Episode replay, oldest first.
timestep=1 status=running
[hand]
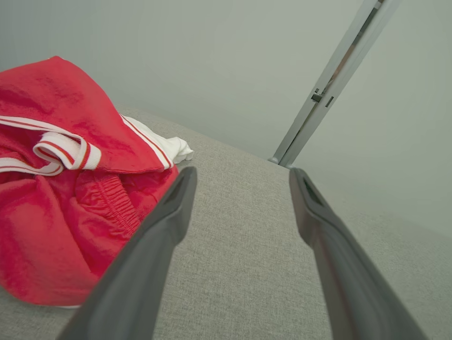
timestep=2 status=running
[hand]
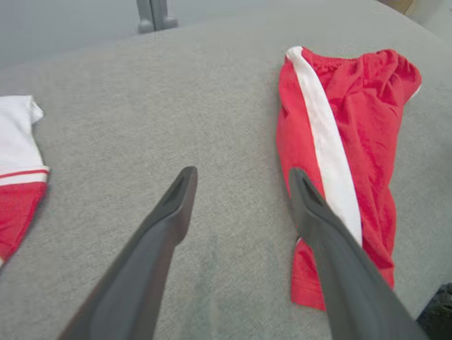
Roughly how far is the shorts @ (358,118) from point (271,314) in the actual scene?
Roughly 20.2 centimetres
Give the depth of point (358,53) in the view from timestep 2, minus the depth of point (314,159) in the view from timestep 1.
-40.6 centimetres
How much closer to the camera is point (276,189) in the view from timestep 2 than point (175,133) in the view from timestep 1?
19.7 centimetres
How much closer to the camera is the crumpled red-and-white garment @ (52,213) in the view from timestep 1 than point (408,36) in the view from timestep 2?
27.2 centimetres
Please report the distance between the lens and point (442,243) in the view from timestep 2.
Roughly 23.5 centimetres
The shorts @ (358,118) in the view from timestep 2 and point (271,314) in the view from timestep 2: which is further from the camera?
The shorts @ (358,118) in the view from timestep 2
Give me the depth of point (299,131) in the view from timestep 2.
Roughly 21.5 centimetres
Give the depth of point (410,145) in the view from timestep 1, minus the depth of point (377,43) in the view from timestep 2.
30.6 centimetres
